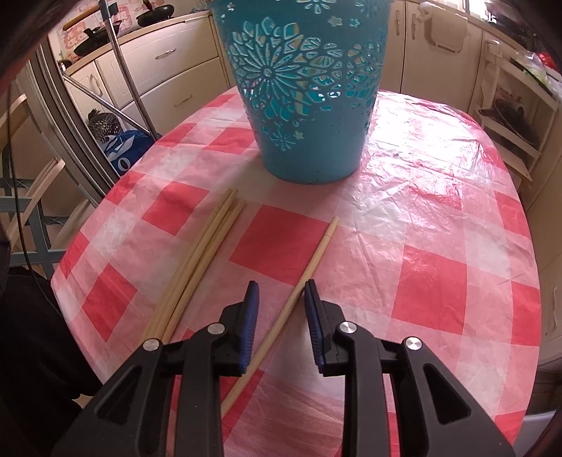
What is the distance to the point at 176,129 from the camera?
0.930ft

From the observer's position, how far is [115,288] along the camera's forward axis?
0.460 ft

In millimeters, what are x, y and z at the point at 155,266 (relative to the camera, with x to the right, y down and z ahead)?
(-101, 26, 150)

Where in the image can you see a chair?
[40,234]

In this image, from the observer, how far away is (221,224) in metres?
0.167

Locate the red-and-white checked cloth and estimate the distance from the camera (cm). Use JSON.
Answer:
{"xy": [438, 266], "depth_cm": 12.2}

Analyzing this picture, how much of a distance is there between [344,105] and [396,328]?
14.3cm

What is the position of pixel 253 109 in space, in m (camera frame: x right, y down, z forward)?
(-0.021, -0.093, 0.140)

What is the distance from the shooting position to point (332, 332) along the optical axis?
0.076 metres

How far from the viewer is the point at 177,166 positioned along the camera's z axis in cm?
22.4

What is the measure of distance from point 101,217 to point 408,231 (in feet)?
1.047

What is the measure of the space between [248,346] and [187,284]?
8.4 centimetres

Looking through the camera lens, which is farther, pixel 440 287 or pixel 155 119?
pixel 155 119

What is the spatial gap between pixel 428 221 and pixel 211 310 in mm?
174

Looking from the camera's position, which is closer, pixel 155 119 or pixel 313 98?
pixel 313 98

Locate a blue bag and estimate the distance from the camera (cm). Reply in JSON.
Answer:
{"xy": [123, 150], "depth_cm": 49.7}

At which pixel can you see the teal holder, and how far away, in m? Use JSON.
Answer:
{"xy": [305, 91], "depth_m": 0.109}

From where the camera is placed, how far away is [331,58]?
88mm

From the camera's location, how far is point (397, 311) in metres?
0.112

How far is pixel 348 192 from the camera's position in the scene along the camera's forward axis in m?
0.172

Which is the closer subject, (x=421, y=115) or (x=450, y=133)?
(x=450, y=133)

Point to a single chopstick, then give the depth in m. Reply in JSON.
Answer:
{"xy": [299, 285], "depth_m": 0.132}
